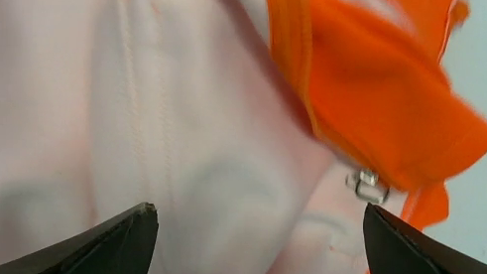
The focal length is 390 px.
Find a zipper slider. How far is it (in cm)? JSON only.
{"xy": [362, 181], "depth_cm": 26.4}
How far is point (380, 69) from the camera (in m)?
0.219
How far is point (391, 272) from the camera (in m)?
0.116
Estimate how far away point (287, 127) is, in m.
0.243
